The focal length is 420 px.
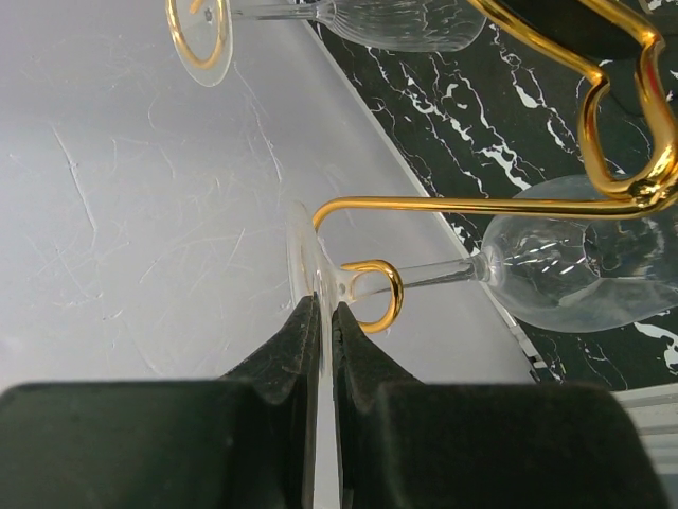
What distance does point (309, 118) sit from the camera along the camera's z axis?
504 mm

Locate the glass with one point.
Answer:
(572, 265)

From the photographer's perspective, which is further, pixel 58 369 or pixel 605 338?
pixel 605 338

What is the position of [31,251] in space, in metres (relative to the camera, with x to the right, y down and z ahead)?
(-0.228, -0.004, 0.311)

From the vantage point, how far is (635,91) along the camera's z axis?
298mm

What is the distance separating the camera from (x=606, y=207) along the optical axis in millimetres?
95

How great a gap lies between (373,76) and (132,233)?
317mm

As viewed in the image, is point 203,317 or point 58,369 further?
point 203,317

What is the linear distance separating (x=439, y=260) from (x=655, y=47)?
1.292 feet

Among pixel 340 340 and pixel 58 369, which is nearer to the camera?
pixel 340 340

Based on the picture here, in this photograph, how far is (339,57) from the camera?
509mm

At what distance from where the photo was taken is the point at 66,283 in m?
0.314

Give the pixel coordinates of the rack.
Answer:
(467, 205)

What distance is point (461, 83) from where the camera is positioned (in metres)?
0.408

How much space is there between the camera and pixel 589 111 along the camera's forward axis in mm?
114

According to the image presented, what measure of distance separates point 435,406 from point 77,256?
1.179 feet

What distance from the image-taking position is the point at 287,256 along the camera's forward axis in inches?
16.16

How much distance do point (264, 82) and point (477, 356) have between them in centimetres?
40.8

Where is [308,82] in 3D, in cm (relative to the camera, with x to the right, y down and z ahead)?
(-2.9, -22.4, 52.9)
